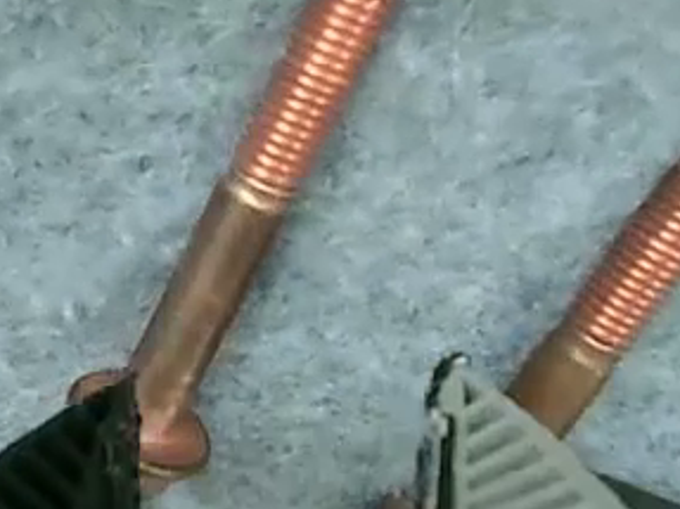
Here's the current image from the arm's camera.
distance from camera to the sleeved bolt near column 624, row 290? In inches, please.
Roughly 6 inches
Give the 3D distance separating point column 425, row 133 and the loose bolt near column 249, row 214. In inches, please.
Roughly 1 inch
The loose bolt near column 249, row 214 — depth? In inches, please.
Roughly 5 inches
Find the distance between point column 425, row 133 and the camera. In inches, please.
Roughly 5 inches
